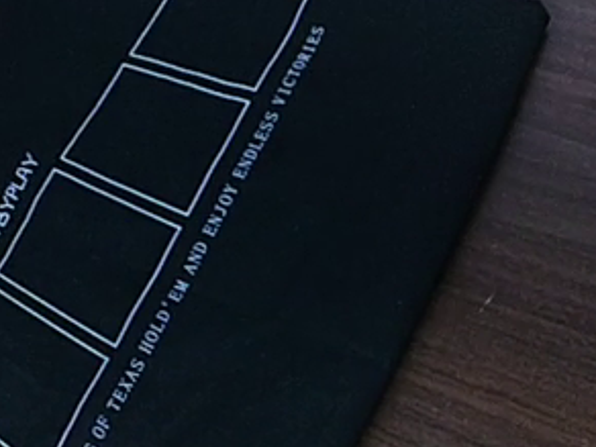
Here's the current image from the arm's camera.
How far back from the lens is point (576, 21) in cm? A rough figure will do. Around 35 centimetres
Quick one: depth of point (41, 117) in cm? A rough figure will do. Around 40 centimetres
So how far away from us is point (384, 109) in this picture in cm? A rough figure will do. Around 35 centimetres
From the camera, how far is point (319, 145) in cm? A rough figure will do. Around 35 centimetres
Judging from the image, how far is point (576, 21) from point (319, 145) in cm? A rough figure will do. Around 16 centimetres
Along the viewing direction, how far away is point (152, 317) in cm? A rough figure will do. Around 34 centimetres
